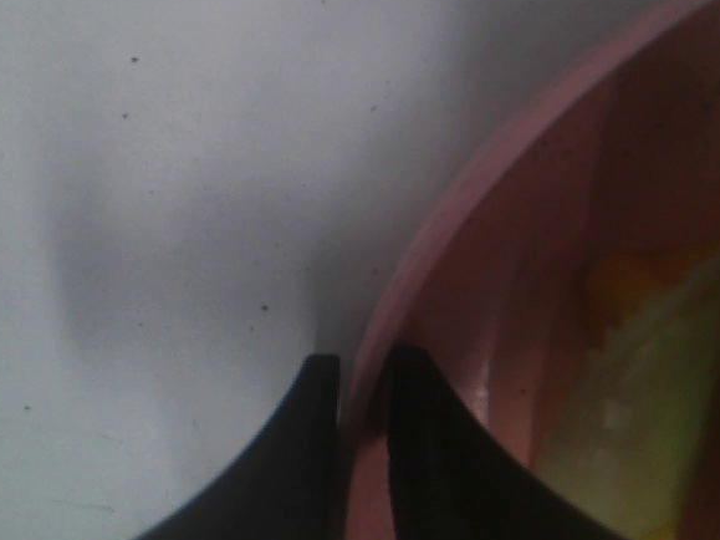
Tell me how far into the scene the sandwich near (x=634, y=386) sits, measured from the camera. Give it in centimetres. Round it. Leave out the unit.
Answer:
12
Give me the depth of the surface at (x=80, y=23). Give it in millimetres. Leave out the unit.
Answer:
100
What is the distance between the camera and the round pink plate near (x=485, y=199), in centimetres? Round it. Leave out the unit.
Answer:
11
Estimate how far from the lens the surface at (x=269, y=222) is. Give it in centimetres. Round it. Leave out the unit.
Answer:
12
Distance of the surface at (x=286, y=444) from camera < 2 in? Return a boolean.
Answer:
false
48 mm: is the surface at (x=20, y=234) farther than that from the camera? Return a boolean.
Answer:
true
